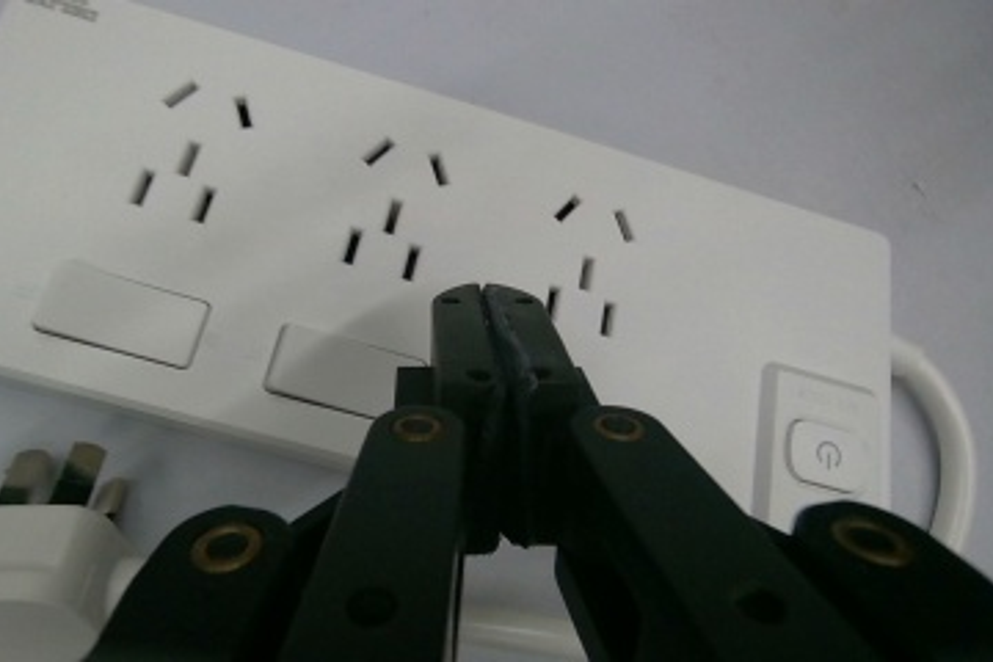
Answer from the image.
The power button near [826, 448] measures 1.2 cm across.
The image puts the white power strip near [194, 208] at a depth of 12.1 cm.
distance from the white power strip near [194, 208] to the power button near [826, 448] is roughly 14.2 cm
